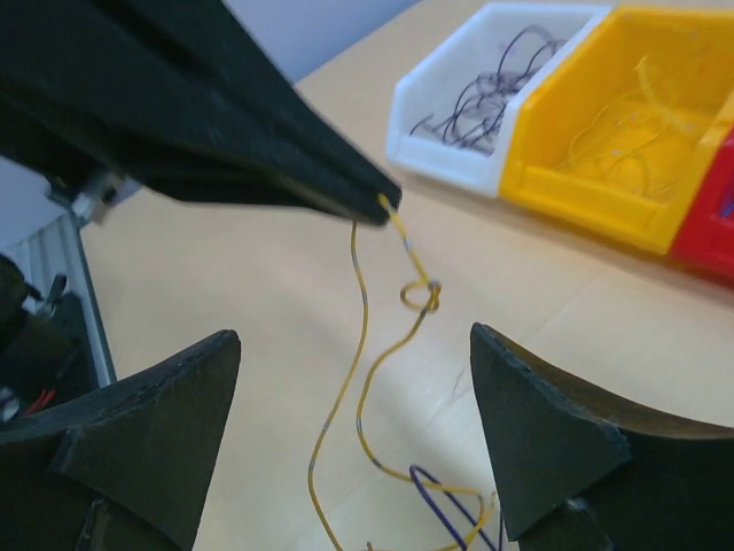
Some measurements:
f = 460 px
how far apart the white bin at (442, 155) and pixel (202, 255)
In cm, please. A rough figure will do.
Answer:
about 26 centimetres
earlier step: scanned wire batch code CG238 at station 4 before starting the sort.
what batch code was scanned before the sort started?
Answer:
the batch code scanned was CG238.
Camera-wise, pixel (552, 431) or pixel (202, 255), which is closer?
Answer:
pixel (552, 431)
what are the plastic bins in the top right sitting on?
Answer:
the bins are sitting on the table.
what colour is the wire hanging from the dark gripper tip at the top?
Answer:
the wire hanging from the gripper tip is yellow.
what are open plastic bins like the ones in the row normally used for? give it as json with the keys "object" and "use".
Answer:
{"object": "open plastic bin", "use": "storing and sorting small items"}
